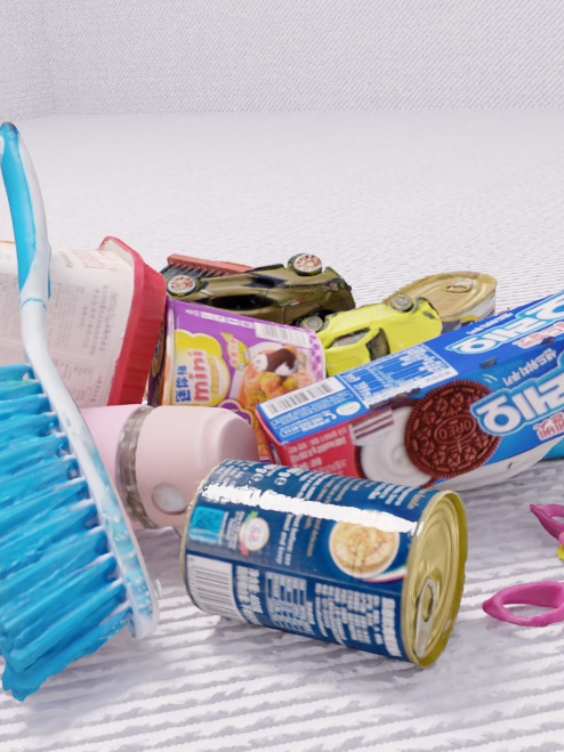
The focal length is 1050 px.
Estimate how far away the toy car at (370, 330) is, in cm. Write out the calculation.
Edge pixels: (323, 351), (436, 309)
Actual size ≈ 7.9 cm
Size in pixels = sqrt((436 - 323)^2 + (351 - 309)^2) = 121 px
Depth = focal length * actual size / size in pixels = 1050 * 7.9 / 121 = 68.6 cm
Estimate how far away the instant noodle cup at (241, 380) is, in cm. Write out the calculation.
Edge pixels: (163, 340), (325, 377)
Actual size ≈ 10.2 cm
Size in pixels = sqrt((325 - 163)^2 + (377 - 340)^2) = 166 px
Depth = focal length * actual size / size in pixels = 1050 * 10.2 / 166 = 64.5 cm
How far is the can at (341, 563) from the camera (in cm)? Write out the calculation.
Edge pixels: (183, 539), (464, 583)
Actual size ≈ 12.8 cm
Size in pixels = sqrt((464 - 183)^2 + (583 - 539)^2) = 284 px
Depth = focal length * actual size / size in pixels = 1050 * 12.8 / 284 = 47.3 cm
